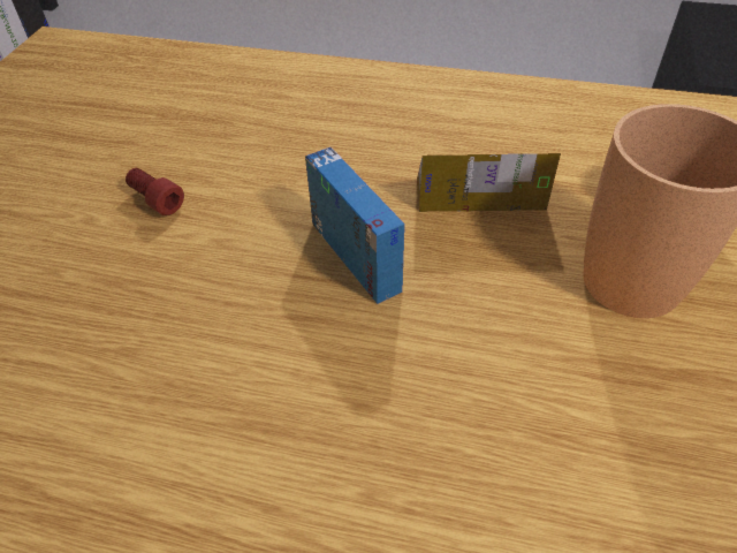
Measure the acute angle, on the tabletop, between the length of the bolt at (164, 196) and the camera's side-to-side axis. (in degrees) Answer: Approximately 39°.
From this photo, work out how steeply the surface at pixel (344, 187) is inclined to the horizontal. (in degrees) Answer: Approximately 1°.
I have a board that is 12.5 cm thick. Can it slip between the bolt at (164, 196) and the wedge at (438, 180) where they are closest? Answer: Yep.
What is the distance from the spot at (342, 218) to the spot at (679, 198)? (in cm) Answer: Approximately 24.1 cm.
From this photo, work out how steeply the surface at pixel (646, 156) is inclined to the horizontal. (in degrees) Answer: Approximately 88°.
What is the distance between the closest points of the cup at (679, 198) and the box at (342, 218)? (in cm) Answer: Approximately 14.2 cm.
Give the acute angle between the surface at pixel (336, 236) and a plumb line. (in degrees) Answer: Approximately 0°.
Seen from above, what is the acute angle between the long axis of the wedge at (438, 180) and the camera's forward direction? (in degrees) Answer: Approximately 89°.
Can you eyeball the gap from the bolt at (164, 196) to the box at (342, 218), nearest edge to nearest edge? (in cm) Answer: Approximately 12.4 cm.
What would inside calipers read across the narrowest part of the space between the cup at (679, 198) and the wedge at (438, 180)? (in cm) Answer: Approximately 5.7 cm.
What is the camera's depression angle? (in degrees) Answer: Approximately 47°.
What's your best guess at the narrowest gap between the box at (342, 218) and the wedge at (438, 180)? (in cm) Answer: Approximately 6.8 cm.
